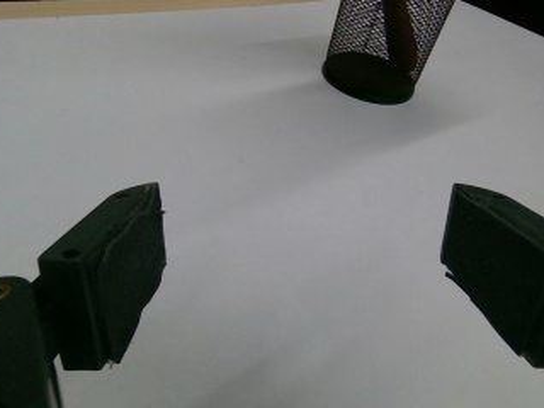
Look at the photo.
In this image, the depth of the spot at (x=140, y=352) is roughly 5.4 inches.
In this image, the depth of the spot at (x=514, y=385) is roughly 5.9 inches.
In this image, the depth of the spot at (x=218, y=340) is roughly 5.7 inches.
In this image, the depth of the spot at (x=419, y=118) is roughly 11.6 inches.
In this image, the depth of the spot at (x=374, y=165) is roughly 9.5 inches.
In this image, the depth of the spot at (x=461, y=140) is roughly 11.1 inches.
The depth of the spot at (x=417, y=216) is 8.4 inches.
